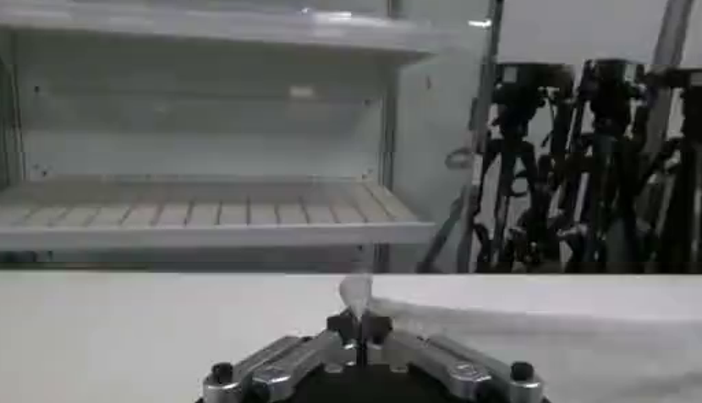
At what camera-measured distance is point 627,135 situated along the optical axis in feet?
3.77

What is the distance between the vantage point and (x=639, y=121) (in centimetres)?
136.8

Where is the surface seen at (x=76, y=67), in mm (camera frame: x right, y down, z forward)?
(-646, -314, 1035)

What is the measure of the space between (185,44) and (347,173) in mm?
517

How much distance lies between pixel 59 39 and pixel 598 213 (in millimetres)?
1358

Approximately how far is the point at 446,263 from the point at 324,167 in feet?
1.59

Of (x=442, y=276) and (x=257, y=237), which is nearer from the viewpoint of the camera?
(x=442, y=276)

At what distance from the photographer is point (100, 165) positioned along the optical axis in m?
1.10

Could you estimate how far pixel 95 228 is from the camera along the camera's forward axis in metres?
0.79

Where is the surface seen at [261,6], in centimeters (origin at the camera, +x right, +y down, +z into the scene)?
(-22.6, -48.8, 113.2)

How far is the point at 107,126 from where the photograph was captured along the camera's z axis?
3.546 ft

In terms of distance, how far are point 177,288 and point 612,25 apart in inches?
67.10

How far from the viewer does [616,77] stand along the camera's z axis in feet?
3.63

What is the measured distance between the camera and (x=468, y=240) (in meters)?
0.80

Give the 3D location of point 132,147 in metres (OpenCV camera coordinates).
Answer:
(-0.546, -0.135, 1.105)

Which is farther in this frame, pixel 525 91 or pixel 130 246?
pixel 525 91

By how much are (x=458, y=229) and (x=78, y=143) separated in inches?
35.98

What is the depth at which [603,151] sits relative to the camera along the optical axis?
1.14 meters

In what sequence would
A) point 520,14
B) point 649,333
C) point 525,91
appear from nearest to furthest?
point 649,333 → point 525,91 → point 520,14

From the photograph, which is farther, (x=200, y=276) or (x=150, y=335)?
(x=200, y=276)

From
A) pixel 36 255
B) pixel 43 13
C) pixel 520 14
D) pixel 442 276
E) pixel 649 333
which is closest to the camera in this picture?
pixel 649 333

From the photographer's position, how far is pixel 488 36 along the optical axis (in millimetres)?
747

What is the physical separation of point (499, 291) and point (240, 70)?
0.87 meters
